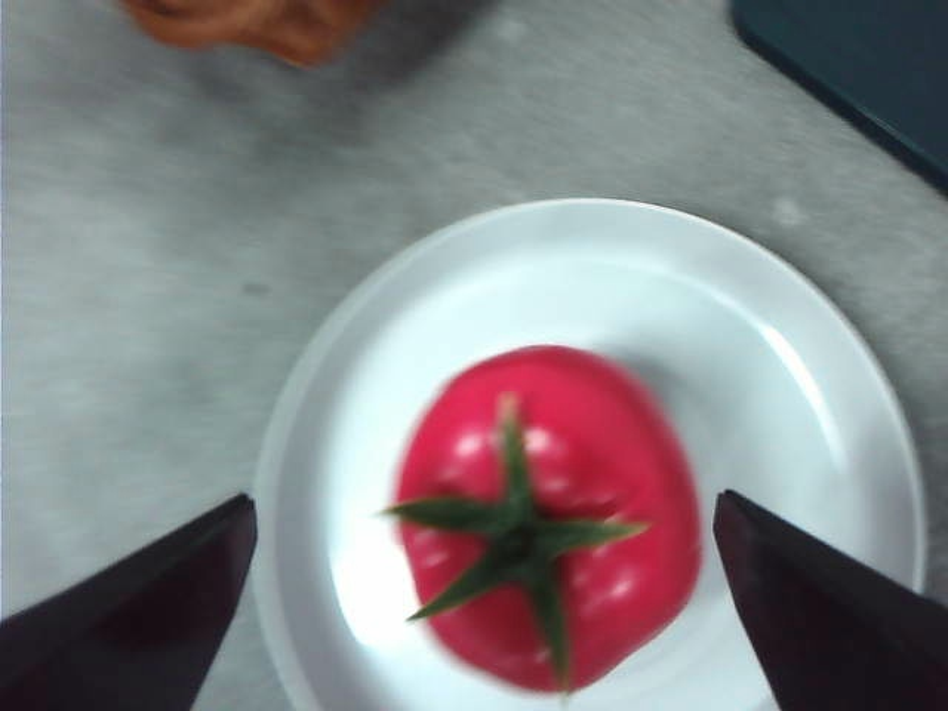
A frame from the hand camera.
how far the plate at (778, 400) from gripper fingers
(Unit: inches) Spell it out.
Four inches.

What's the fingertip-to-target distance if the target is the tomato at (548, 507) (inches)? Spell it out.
One inch.

